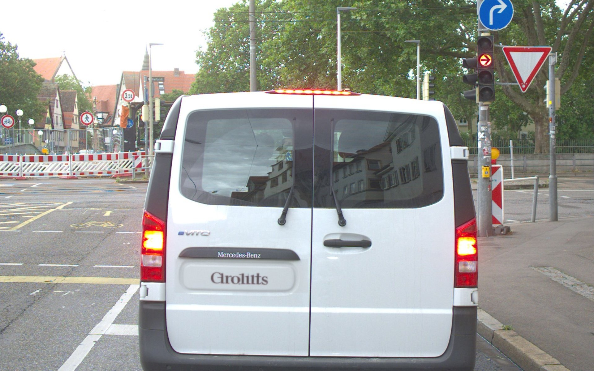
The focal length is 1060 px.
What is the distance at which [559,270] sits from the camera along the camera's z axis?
13.3 m

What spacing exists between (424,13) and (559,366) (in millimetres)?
36017

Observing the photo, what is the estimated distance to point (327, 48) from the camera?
160ft

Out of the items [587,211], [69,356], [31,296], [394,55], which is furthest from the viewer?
[394,55]

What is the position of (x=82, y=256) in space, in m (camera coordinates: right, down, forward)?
(-2.91, 1.02, 14.50)

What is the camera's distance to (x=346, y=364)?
17.8 ft

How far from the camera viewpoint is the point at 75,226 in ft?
62.5

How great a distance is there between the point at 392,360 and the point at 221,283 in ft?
3.19

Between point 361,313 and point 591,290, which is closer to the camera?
point 361,313

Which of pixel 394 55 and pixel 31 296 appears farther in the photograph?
pixel 394 55

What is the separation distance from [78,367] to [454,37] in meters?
43.2

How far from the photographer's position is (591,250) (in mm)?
15343

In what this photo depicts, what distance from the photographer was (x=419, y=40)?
41.6 metres

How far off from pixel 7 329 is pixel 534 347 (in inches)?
173

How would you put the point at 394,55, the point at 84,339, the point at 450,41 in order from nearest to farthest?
the point at 84,339
the point at 450,41
the point at 394,55

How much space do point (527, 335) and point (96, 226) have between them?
11.9 metres

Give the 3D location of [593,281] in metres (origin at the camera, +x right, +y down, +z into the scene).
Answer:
(3.43, 1.14, 12.19)

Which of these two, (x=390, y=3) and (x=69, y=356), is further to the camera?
(x=390, y=3)

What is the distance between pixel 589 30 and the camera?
153ft

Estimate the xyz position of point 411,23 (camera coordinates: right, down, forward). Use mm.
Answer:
(4543, -6134, 41387)

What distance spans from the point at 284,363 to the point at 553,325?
427 cm

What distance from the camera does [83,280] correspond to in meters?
12.1

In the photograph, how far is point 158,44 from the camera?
40.3 meters
